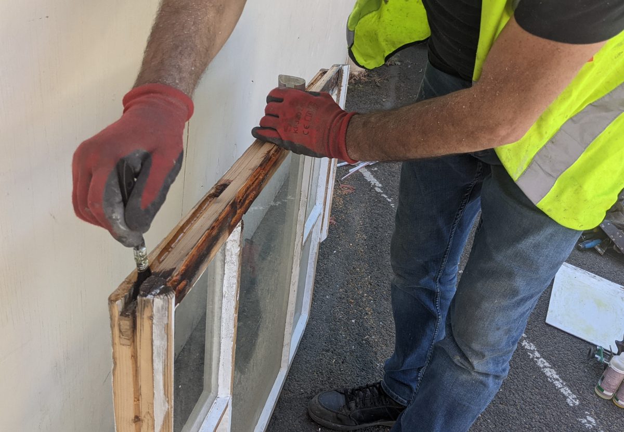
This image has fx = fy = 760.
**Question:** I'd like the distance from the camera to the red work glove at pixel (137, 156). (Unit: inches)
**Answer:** I'd say 29.0 inches.

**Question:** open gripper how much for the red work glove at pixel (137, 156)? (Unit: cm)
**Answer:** Around 9.2 centimetres, I'd say.

